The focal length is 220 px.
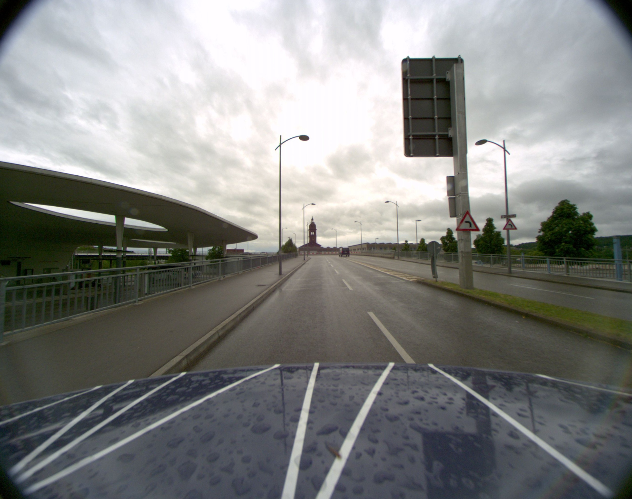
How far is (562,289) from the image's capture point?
9.73m

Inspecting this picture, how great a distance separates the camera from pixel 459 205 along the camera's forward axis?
7.60m

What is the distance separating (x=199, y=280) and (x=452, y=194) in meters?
10.2

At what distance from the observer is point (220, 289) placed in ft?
29.5

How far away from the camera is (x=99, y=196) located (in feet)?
42.7

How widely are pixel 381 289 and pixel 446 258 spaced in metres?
19.2

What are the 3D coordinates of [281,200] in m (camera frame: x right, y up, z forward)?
(-2.16, 3.10, 13.36)

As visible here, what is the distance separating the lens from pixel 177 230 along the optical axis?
85.9ft

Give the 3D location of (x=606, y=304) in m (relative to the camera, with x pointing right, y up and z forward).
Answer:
(9.10, -1.66, 6.98)

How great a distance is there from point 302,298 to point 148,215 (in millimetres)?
15960

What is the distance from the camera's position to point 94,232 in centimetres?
2501

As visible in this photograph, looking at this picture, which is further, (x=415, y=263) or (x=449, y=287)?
(x=415, y=263)

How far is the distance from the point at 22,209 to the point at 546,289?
33.1 m

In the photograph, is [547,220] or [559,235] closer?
[559,235]

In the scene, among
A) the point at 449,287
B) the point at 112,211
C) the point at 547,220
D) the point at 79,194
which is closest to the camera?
the point at 449,287

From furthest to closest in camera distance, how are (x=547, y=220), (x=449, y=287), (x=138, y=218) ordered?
(x=138, y=218) > (x=547, y=220) > (x=449, y=287)

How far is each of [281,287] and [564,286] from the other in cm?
1335

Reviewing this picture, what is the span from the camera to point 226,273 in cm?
1160

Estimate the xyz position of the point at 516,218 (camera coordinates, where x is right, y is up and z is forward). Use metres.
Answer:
(12.38, 2.08, 13.81)

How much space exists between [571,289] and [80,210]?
1094 inches

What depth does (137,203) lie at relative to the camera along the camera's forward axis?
1468 centimetres

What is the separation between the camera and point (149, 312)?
564cm

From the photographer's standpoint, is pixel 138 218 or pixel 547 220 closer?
pixel 547 220
